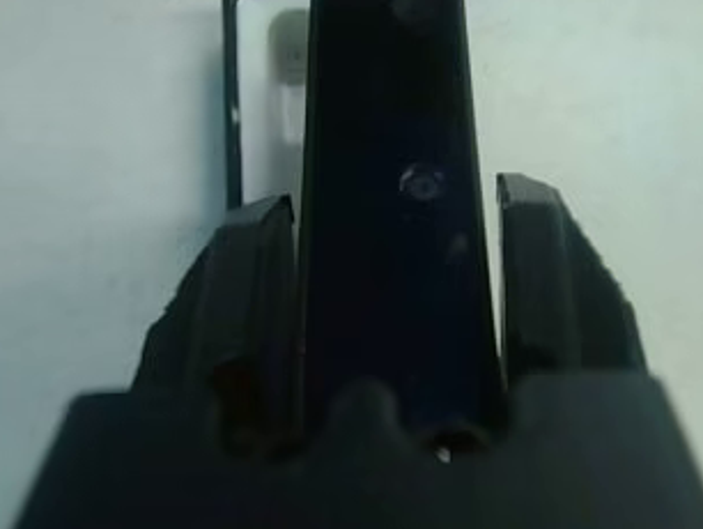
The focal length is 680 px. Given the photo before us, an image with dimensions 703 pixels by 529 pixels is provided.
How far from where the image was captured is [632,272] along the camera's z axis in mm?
161

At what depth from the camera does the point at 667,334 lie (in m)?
0.16

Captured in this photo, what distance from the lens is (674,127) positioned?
6.63 inches

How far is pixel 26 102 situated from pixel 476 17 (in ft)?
0.37

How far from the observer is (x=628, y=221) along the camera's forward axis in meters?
0.16

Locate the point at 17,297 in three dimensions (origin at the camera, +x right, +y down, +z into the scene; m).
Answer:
(-0.073, 0.007, 0.153)

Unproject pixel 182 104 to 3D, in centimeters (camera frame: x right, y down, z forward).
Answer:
(-4.0, -3.8, 16.3)

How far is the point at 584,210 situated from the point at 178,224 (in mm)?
97

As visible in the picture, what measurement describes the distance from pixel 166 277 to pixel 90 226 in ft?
0.07

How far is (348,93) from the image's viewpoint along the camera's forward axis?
4.48 inches

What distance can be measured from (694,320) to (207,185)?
11.9 cm

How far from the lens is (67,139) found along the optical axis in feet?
0.53

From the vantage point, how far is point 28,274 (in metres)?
0.15

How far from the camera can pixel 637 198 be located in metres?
0.16

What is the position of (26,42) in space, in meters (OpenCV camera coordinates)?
(-0.078, -0.053, 0.165)

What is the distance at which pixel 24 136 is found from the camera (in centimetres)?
16.0
